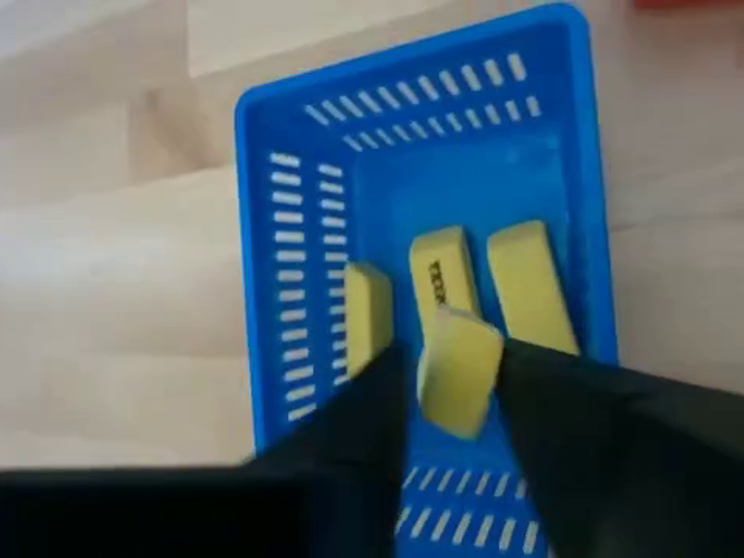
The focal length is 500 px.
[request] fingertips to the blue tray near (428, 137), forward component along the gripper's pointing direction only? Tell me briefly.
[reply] Roughly 0.101 m.
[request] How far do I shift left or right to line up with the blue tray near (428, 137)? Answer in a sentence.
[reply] It's 0.004 m to the left.
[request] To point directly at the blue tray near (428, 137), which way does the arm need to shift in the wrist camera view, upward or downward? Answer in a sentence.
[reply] Go up to aim at the blue tray near (428, 137).
